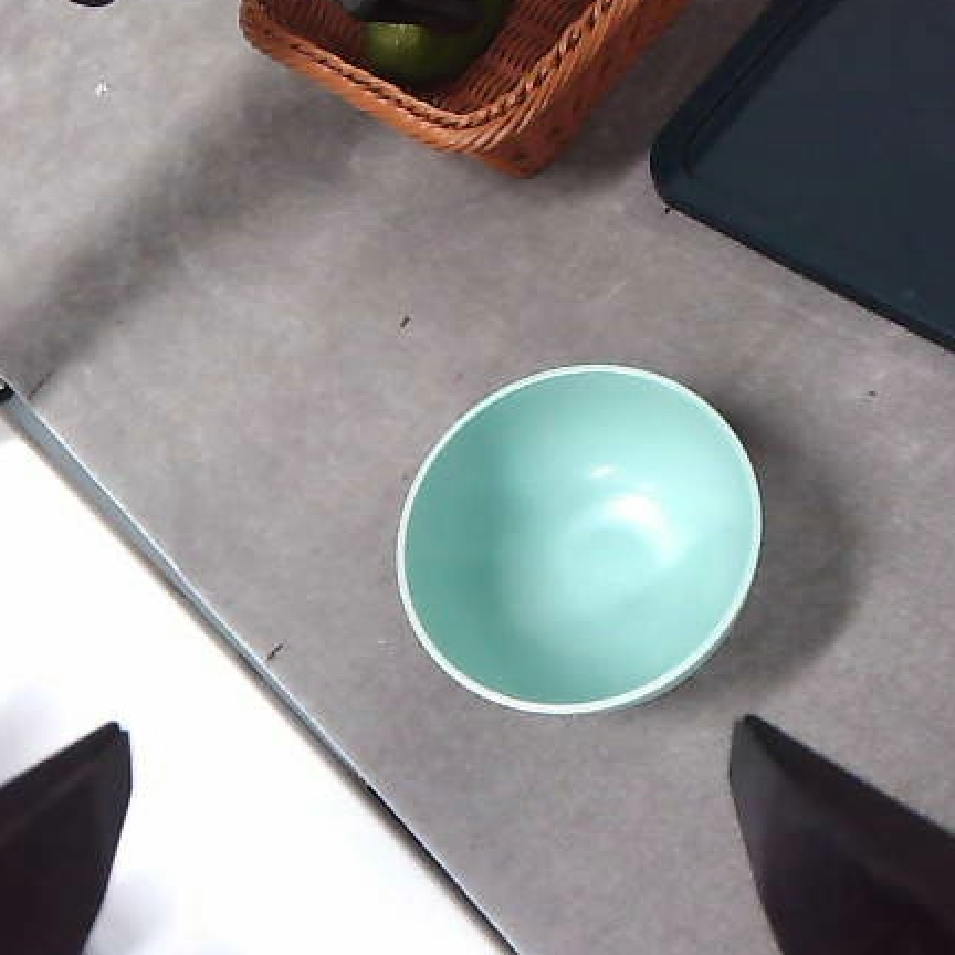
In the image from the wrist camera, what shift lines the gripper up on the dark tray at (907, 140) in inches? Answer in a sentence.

Go 7.1 inches to the right and 2.6 inches up.

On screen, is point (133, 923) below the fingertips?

Yes.

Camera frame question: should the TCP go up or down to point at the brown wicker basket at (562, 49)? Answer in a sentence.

Go up.

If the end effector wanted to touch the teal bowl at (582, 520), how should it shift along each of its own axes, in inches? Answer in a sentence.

The fingertips will meet the teal bowl at (582, 520) after a gripper-frame move of 2.2 inches to the right, 2.6 inches down and 9.6 inches forward.

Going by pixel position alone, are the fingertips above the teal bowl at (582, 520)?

No.

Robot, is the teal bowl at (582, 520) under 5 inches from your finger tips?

no

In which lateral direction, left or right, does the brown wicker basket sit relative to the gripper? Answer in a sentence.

That's right.

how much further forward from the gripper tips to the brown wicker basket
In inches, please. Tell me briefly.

Something like 12.7 inches.

